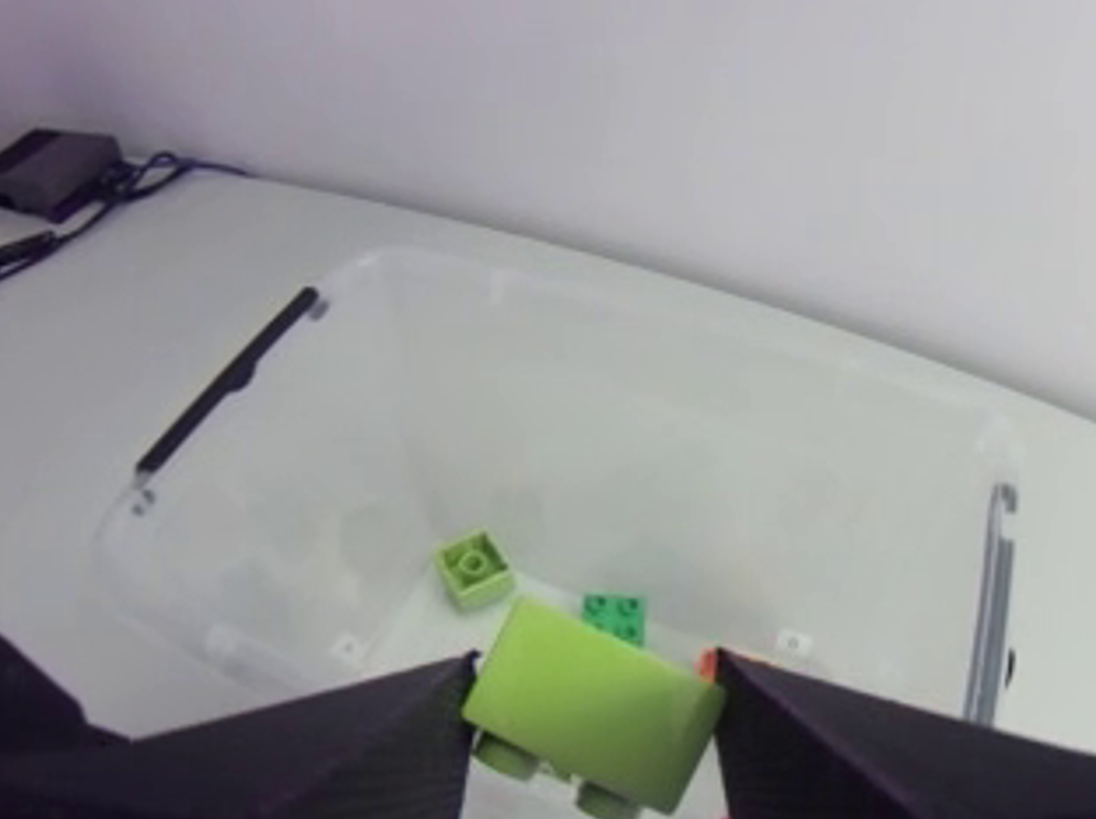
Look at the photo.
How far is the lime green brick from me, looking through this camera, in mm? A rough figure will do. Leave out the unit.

95

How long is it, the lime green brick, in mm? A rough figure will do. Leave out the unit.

30

